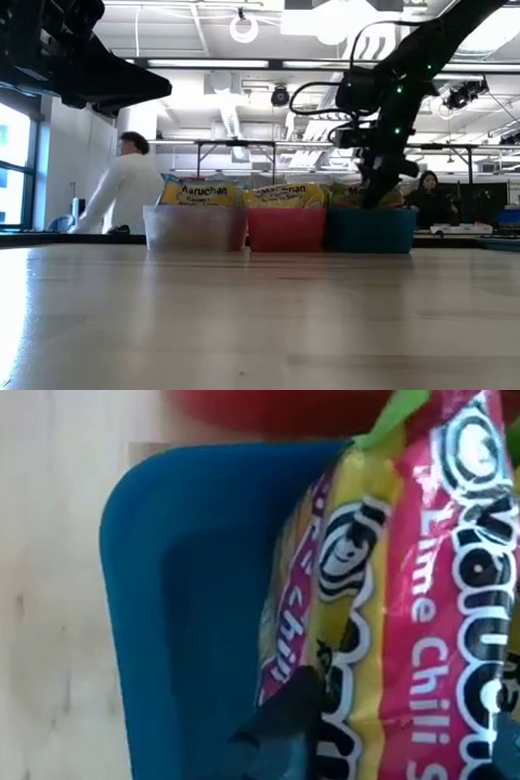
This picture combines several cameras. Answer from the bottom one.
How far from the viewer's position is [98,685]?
0.549 feet

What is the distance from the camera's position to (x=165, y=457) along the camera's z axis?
16.1 cm

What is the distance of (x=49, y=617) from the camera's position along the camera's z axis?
164 mm

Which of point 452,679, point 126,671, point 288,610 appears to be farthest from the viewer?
point 126,671

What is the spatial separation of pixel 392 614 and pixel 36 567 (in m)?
0.128

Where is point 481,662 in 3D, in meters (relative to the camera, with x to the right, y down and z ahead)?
(0.033, 0.012, 0.069)

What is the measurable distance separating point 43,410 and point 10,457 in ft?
0.058

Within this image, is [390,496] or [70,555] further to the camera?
[70,555]

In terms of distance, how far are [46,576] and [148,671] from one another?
0.143ft

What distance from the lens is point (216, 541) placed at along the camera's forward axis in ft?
0.556

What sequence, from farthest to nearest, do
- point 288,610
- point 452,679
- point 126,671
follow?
point 126,671 → point 288,610 → point 452,679

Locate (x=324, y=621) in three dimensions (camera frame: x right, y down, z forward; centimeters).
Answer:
(1.2, 0.7, 8.6)

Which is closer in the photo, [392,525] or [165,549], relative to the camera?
[392,525]

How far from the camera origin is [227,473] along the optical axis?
0.164 meters

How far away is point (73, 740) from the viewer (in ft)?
0.545

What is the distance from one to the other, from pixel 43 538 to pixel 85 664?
42 mm

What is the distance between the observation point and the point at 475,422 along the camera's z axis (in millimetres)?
76

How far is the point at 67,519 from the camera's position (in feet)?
0.541

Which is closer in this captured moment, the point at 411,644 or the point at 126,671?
the point at 411,644

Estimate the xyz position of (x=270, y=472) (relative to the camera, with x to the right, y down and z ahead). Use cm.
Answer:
(0.4, -3.7, 16.5)

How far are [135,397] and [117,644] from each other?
8.0 centimetres

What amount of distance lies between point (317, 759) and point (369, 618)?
0.97 inches

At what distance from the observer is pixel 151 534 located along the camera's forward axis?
162 millimetres
